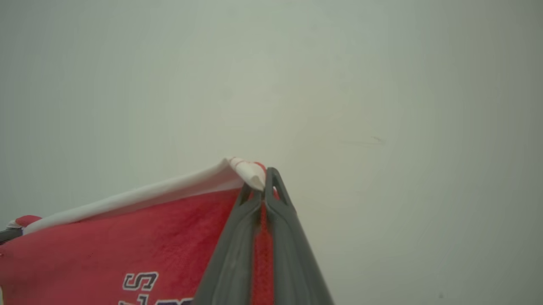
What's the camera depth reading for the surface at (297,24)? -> 18.0 inches.
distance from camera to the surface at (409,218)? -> 15.9 inches.
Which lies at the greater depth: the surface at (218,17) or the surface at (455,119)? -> The surface at (218,17).
